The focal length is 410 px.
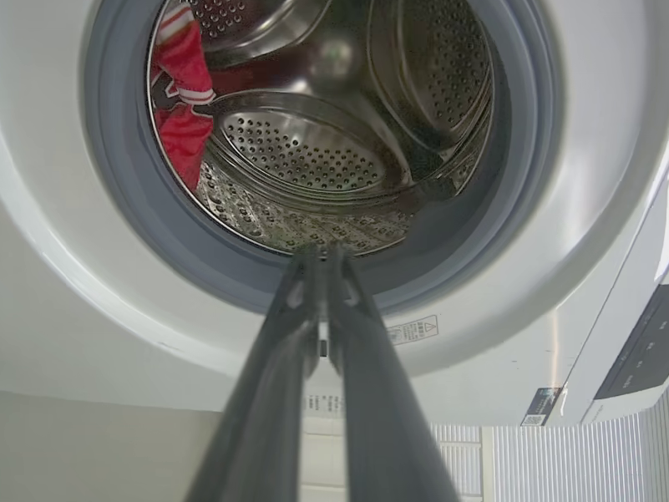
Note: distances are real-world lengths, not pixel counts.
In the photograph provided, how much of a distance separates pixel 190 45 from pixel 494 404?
45.8cm

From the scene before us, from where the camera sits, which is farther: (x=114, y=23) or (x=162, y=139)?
(x=162, y=139)

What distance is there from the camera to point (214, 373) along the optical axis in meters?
0.426

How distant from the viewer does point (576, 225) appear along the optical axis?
1.063 ft

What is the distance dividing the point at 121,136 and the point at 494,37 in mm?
275

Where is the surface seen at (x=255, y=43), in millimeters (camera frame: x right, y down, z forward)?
(-122, -318, 611)

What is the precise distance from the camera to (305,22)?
0.590 meters

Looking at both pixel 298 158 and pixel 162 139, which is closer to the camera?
pixel 162 139

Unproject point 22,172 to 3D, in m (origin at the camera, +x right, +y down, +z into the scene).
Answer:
(-0.255, -0.064, 0.323)

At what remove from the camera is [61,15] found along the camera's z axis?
259 mm

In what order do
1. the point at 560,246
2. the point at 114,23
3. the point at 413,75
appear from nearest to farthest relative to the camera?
the point at 114,23
the point at 560,246
the point at 413,75

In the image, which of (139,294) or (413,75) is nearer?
(139,294)

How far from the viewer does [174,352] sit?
16.20 inches

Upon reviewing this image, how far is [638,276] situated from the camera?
1.107 feet

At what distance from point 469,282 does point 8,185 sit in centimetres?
39.4

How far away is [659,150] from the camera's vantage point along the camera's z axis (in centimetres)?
27.4

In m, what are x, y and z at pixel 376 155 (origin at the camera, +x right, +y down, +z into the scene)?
(0.072, -0.166, 0.714)

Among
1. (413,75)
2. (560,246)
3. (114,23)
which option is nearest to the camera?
(114,23)

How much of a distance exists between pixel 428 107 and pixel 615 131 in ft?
1.291

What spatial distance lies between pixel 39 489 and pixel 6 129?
2.181ft

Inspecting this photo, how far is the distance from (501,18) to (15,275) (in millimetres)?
443

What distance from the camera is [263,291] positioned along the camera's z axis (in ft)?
1.272

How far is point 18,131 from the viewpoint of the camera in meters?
0.306
